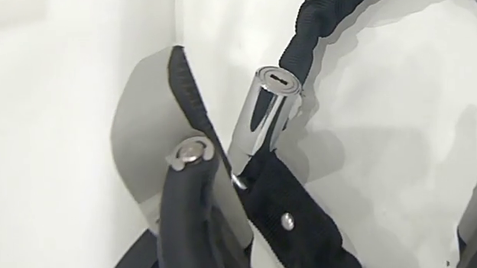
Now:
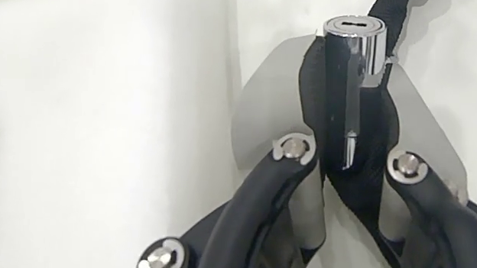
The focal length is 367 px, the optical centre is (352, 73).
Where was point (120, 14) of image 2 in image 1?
[77, 49]
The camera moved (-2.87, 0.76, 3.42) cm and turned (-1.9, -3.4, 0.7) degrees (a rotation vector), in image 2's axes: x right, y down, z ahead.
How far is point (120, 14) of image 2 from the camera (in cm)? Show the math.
In image 1: (77, 49)
Lens distortion: too large to triangulate
Estimated depth: about 13.9 cm
